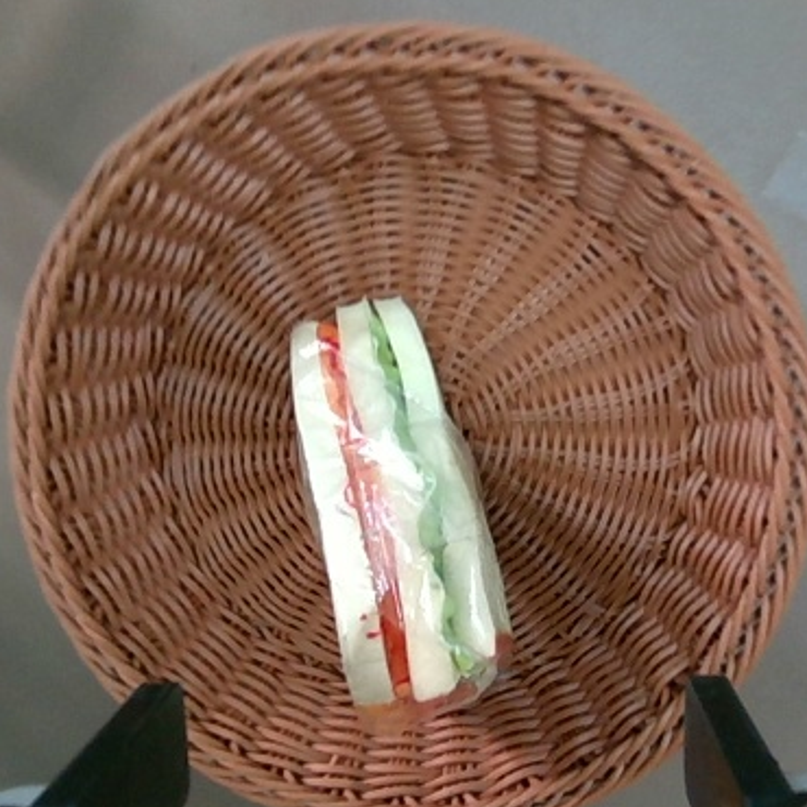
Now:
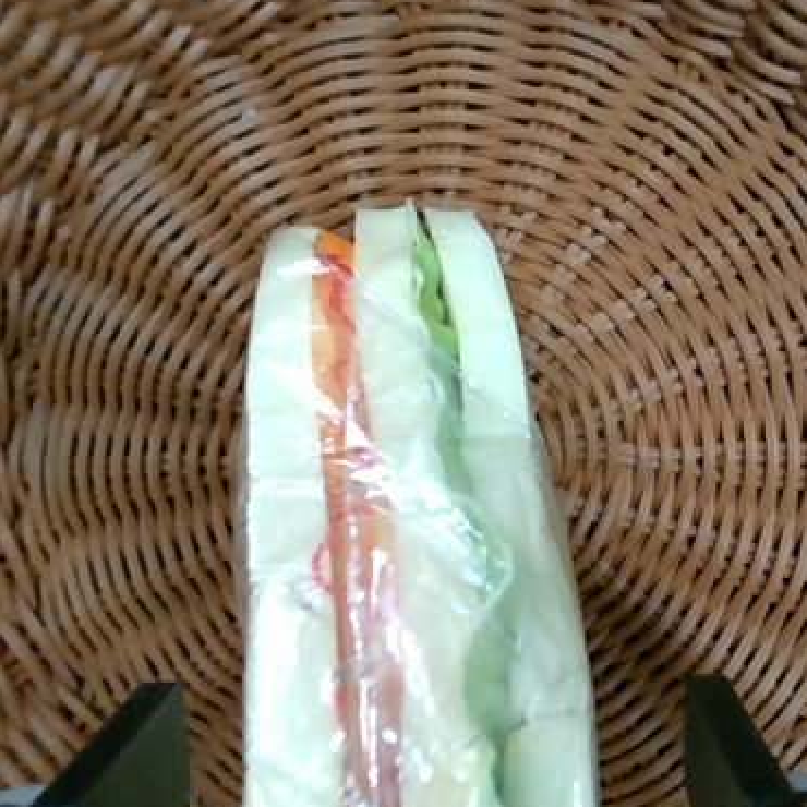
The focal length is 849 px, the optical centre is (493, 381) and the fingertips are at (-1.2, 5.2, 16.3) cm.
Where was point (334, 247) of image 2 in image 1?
[328, 332]
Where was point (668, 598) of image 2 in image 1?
[556, 494]
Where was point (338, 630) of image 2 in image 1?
[360, 520]
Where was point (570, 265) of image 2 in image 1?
[462, 315]
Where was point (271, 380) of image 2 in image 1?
[308, 412]
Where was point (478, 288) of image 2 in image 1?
[408, 342]
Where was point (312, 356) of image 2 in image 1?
[326, 396]
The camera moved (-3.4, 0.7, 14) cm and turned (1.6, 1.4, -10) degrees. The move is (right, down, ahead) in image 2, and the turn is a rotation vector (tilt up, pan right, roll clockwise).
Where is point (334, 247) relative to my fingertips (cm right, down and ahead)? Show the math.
In image 1: (328, 332)
Lens distortion: small
With the camera's turn undone = (328, 332) rotated by (-1.6, -1.4, 10) degrees = (316, 326)
Disparity in y = 326 - 247 = 79 px
Pixels from centre = 326 - 381 = -55 px
Depth = (focal length * move down - pixels from centre * move ahead) / disparity = (849 * 0.7 - (-55) * 14) / 79 = (594.3 - (-770)) / 79 = 1364.3 / 79 = 17.3 cm
Right of the camera = (x - centre x) * depth / focal length = (334 - 493) * 17.3 / 849 = -3.2 cm
Down from the camera = (y - centre y) * depth / focal length = (247 - 381) * 17.3 / 849 = -2.7 cm
Offset = (right, down, depth) - fingertips = (-3.2, -2.7, 17.3) - (-1.2, 5.2, 16.3) = (-2.0, -7.9, 1.0) cm
Would the fingertips close on that exact spot? no
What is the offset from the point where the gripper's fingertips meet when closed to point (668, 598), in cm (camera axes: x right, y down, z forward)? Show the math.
In image 1: (556, 494)
Lens distortion: small
With the camera's turn undone = (556, 494) rotated by (-1.6, -1.4, 10) degrees = (513, 525)
Disparity in x = 513 - 668 = -155 px
Pixels from centre = 513 - 493 = 20 px
Depth = (focal length * move right - pixels from centre * move ahead) / disparity = (849 * (-3.4) - 20 * 14) / (-155) = (-2886.6 - 280) / (-155) = -3166.6 / (-155) = 20.4 cm
Right of the camera = (x - centre x) * depth / focal length = (668 - 493) * 20.4 / 849 = 4.2 cm
Down from the camera = (y - centre y) * depth / focal length = (598 - 381) * 20.4 / 849 = 5.2 cm
Offset = (right, down, depth) - fingertips = (4.2, 5.2, 20.4) - (-1.2, 5.2, 16.3) = (5.4, 0.0, 4.1) cm
Would the fingertips close on that exact spot? no
